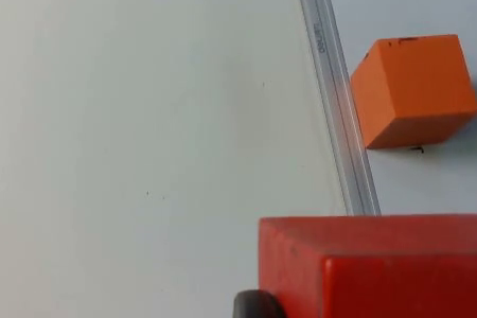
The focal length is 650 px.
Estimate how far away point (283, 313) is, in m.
0.10
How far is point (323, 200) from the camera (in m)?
0.40
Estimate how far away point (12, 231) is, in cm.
38.3
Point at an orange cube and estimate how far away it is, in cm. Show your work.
Pixel: (410, 84)
Opposite edges: (354, 96), (472, 85)
Apparent size = √((472 - 354)² + (96 - 85)²) = 119 px
Physical size ≈ 7.0 cm
Distance = focal length × physical size / apparent size = 650 × 7.0 / 119 = 38.2 cm
